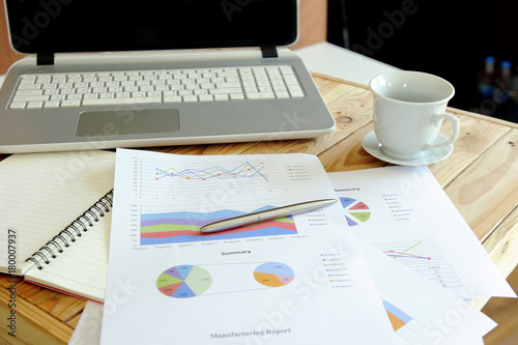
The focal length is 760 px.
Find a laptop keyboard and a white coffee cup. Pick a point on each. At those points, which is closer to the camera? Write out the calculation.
Laptop keyboard: pixel (154, 86), depth ≈ 88.9 cm
White coffee cup: pixel (411, 113), depth ≈ 76.3 cm
Depths: 76.3 < 88.9
Answer: white coffee cup
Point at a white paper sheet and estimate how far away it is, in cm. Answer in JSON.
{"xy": [418, 228], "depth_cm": 70.3}
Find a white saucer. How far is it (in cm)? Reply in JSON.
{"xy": [422, 161], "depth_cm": 79.4}
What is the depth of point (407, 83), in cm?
82.0
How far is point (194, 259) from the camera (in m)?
0.651
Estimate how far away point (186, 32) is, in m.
0.940
